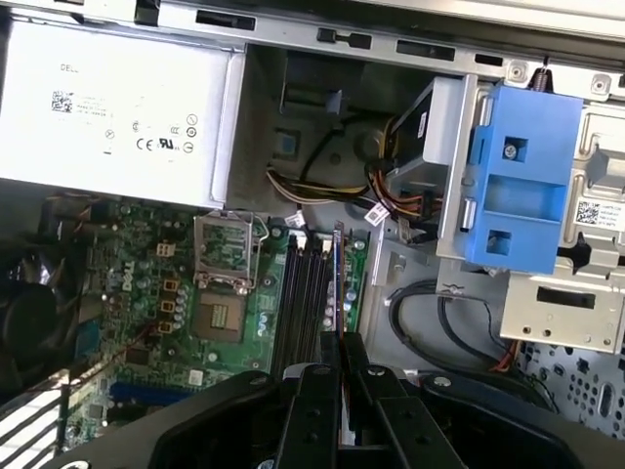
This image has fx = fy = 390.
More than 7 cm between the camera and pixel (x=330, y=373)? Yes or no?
Yes.
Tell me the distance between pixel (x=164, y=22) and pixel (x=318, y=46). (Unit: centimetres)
7.2 cm.
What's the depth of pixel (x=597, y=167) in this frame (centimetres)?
18.5 cm.
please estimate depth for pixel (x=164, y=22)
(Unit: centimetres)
17.6 cm.
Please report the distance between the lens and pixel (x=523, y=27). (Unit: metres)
0.169 m.
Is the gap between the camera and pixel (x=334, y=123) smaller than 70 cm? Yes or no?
Yes.
